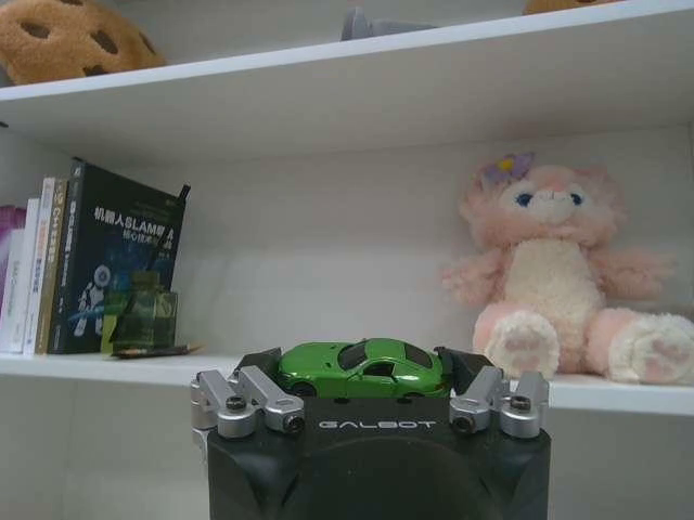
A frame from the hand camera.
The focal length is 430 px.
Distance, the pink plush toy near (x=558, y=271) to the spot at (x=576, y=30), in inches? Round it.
Roughly 9 in in a straight line.
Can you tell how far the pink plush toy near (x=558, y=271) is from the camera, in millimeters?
I'd say 454 mm.
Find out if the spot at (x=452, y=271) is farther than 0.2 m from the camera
yes
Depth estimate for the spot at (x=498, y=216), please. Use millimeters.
Approximately 511 mm.
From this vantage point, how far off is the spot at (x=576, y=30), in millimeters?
Roughly 394 mm from the viewpoint.
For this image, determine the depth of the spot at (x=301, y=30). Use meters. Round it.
0.73 m.
